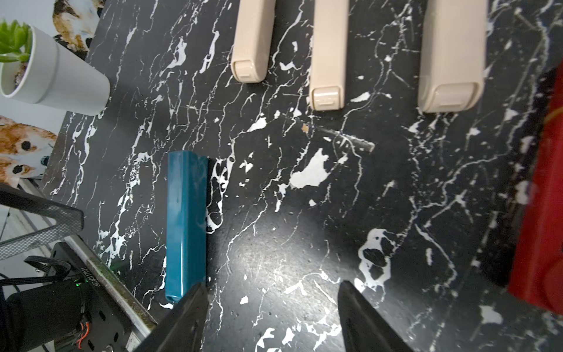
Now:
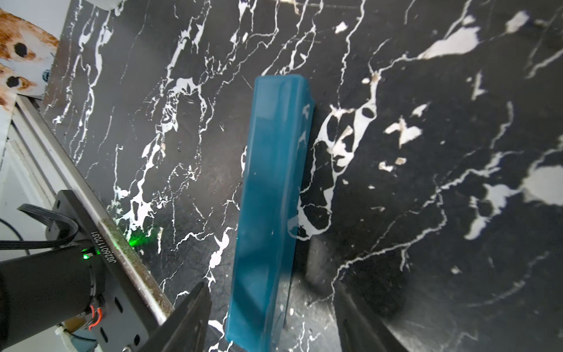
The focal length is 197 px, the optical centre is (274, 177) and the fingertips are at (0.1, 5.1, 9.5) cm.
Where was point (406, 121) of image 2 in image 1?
[246, 161]
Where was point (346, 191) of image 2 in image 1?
[227, 201]
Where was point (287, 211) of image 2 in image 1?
[198, 220]
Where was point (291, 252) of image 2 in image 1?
[204, 242]
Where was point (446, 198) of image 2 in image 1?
[266, 194]
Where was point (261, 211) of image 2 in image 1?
[177, 223]
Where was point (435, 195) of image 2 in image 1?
[261, 194]
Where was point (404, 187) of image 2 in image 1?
[250, 193]
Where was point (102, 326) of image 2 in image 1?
[90, 338]
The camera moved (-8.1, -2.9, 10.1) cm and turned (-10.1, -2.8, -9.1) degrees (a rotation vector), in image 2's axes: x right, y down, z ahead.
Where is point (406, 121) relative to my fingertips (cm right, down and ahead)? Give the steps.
In image 1: (246, 161)
Lens distortion: small
Without the rotation = (246, 161) rotated by (10.1, 2.8, 9.1) degrees = (261, 122)
Disparity in x = 261 − 406 = -145 px
Pixels from centre = 261 − 274 = -13 px
Depth = (focal length × move right − pixels from centre × move ahead) / disparity = (197 × (-8.1) − (-13) × 10.1) / (-145) = (-1595.7 − (-131.3)) / (-145) = -1464.4 / (-145) = 10.1 cm
Right of the camera ≈ 6.8 cm
Down from the camera ≈ -2.7 cm
From the fingertips = (right, down, depth) − fingertips = (6.8, -2.7, 10.1) − (0.1, 5.1, 9.5) = (6.7, -7.8, 0.6) cm
Between the fingers? no
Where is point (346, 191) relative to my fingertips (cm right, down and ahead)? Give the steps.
In image 1: (227, 201)
Lens distortion: small
Without the rotation = (227, 201) rotated by (10.1, 2.8, 9.1) degrees = (237, 159)
Disparity in x = 237 − 346 = -109 px
Pixels from centre = 237 − 274 = -37 px
Depth = (focal length × move right − pixels from centre × move ahead) / disparity = (197 × (-8.1) − (-37) × 10.1) / (-109) = (-1595.7 − (-373.7)) / (-109) = -1222 / (-109) = 11.2 cm
Right of the camera = (x − centre x) × depth / focal length = (346 − 274) × 11.2 / 197 = 4.1 cm
Down from the camera = (y − centre y) × depth / focal length = (191 − 177) × 11.2 / 197 = 0.8 cm
From the fingertips = (right, down, depth) − fingertips = (4.1, 0.8, 11.2) − (0.1, 5.1, 9.5) = (4.0, -4.3, 1.7) cm
Between the fingers? no
